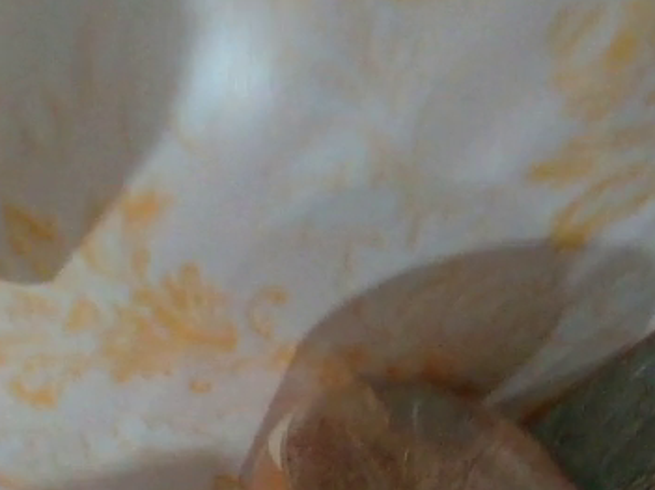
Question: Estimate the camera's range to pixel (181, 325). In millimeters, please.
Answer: 118

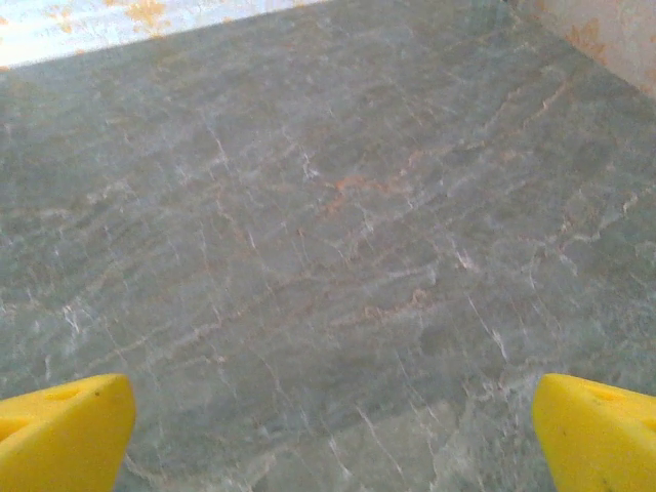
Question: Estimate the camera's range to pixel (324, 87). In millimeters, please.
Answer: 295

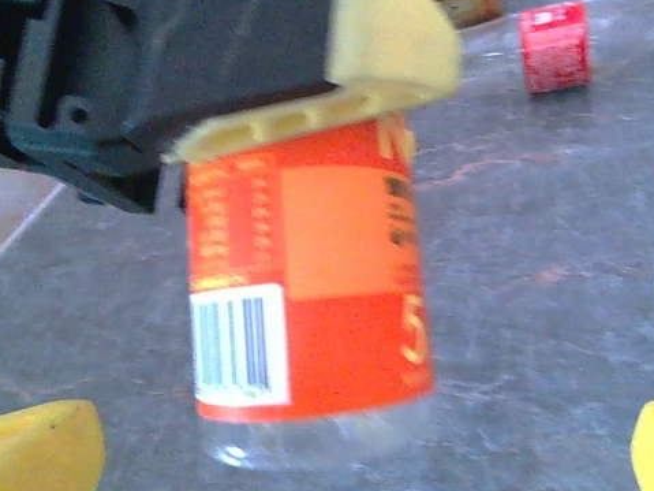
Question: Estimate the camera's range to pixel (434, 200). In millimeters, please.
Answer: 398

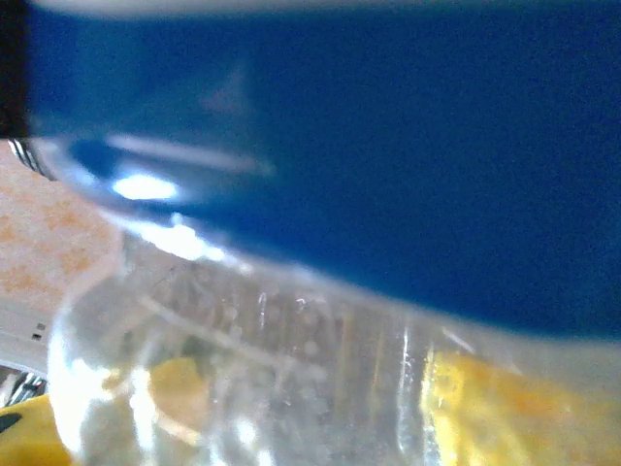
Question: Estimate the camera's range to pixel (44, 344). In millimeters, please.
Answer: 380

